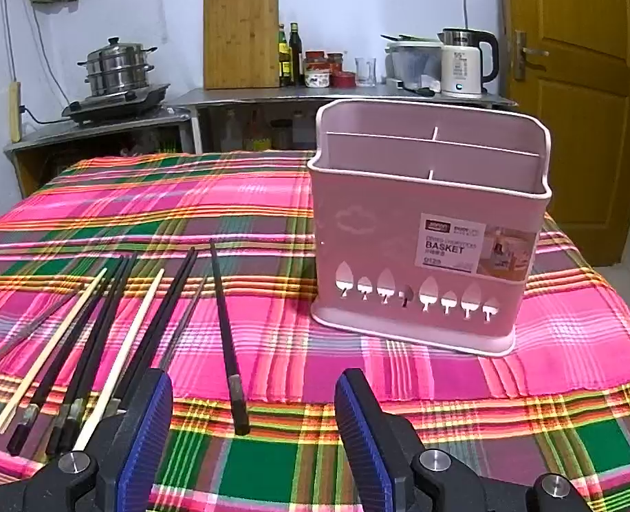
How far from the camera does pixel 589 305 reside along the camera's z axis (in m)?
0.285

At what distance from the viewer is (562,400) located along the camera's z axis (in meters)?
0.217

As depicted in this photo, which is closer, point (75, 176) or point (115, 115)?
point (75, 176)

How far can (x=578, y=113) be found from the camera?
1.398 meters

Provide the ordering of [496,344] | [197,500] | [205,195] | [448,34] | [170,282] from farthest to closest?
[448,34] > [205,195] > [170,282] > [496,344] > [197,500]

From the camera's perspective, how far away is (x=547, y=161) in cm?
22.7

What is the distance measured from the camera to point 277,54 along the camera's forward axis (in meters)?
1.544

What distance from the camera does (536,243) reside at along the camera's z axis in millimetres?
222

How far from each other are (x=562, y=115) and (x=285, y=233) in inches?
59.70

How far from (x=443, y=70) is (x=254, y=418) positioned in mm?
1394

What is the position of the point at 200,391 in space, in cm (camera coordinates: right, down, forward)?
(-6.5, 7.9, 23.2)

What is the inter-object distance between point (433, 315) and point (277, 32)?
1565mm

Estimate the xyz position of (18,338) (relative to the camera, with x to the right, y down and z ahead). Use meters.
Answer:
(-0.227, 0.064, 0.266)

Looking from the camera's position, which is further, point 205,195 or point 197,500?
point 205,195

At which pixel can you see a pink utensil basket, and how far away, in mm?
(429, 232), 240 mm

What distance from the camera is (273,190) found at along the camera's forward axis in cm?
51.2

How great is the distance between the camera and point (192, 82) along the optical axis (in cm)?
164.5

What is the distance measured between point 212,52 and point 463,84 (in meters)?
0.986
